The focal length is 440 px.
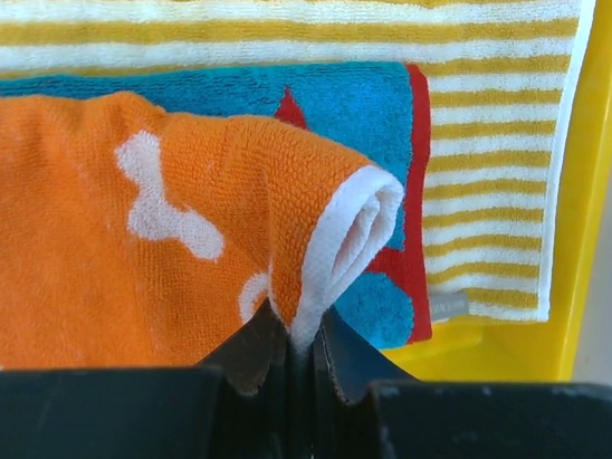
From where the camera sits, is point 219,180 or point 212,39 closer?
point 219,180

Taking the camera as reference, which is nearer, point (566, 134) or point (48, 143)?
point (48, 143)

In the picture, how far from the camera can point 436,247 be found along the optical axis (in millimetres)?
240

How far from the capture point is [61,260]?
0.481 feet

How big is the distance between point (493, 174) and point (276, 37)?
0.440ft

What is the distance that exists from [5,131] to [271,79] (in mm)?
96

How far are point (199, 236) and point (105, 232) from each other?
0.033 metres

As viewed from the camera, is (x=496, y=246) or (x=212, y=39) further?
(x=496, y=246)

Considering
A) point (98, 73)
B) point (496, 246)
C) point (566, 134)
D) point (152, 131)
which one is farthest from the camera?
point (496, 246)

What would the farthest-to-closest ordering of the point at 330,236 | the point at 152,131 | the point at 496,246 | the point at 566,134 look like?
the point at 496,246 > the point at 566,134 > the point at 152,131 > the point at 330,236

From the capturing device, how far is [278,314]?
11.0 centimetres

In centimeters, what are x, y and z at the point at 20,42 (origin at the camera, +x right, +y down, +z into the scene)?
(-10.3, -6.7, 15.8)

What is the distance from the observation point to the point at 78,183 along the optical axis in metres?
0.138

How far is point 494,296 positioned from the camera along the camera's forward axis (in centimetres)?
24.9

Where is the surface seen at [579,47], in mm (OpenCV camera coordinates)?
(129, -86, 208)

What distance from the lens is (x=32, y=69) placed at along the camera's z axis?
0.525ft

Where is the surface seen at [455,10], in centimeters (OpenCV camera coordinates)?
(7.0, -10.2, 20.7)

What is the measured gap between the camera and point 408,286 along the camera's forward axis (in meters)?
0.214

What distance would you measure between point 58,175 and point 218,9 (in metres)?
0.092

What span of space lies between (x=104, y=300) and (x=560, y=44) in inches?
9.00

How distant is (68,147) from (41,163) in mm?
12

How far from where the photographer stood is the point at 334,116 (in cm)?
18.9

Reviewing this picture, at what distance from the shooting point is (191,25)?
6.92 inches
